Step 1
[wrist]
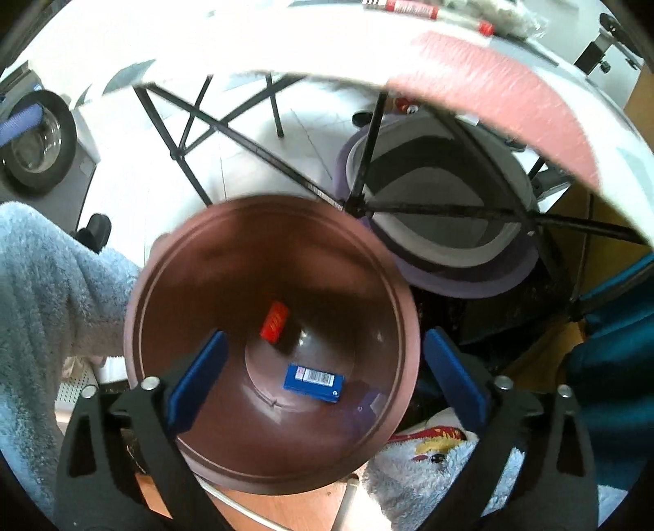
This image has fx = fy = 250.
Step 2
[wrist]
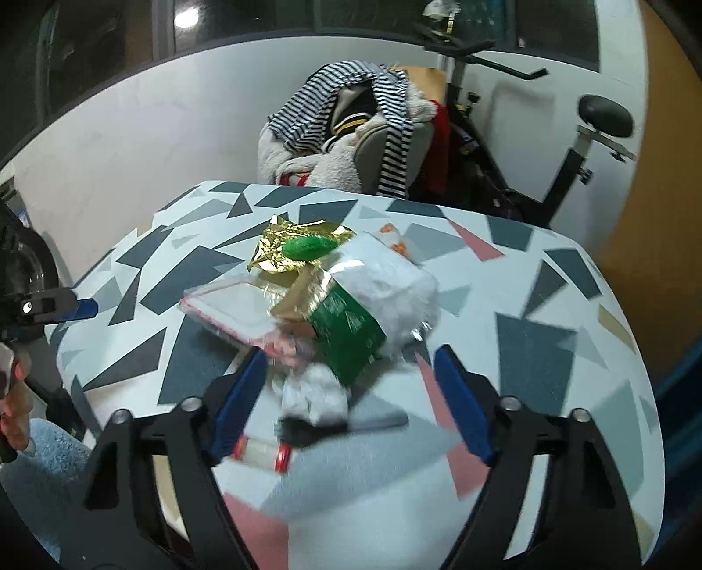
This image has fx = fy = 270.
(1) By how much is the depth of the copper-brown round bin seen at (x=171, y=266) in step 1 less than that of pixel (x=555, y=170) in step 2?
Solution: 23 inches
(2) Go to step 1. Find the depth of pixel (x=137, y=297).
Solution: 7 inches
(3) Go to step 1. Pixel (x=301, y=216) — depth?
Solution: 9 inches
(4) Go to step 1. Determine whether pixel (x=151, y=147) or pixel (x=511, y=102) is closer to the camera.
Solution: pixel (x=511, y=102)
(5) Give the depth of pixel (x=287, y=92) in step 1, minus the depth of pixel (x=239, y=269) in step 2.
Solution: 21 inches
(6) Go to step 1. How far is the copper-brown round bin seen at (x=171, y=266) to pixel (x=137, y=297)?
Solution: 2 inches
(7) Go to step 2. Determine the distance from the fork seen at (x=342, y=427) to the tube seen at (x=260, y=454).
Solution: 3 inches
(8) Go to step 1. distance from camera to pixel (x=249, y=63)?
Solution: 3 inches
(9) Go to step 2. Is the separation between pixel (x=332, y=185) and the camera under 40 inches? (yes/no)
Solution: yes
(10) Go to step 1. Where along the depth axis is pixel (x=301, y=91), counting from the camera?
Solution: 35 inches
